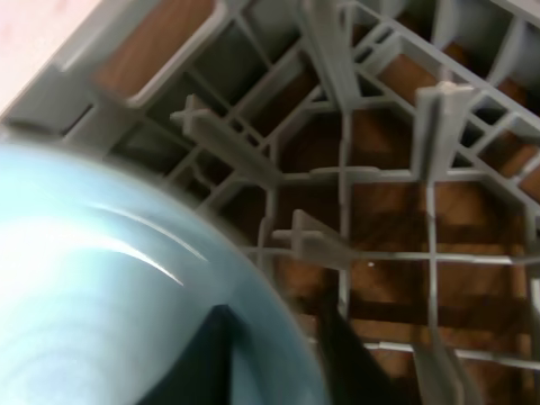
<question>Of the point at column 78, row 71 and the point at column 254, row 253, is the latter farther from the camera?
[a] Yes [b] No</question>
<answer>[a] Yes</answer>
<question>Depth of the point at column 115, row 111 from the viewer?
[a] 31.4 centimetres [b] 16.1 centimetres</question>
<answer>[b] 16.1 centimetres</answer>
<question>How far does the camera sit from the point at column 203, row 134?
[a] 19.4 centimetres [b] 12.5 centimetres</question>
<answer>[b] 12.5 centimetres</answer>
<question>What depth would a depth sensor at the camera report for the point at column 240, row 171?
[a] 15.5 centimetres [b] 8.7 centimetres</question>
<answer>[a] 15.5 centimetres</answer>
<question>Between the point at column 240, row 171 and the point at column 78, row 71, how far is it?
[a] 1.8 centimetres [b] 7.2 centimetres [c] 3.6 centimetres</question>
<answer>[b] 7.2 centimetres</answer>
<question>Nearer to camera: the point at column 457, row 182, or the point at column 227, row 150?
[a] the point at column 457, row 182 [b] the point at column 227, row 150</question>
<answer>[b] the point at column 227, row 150</answer>
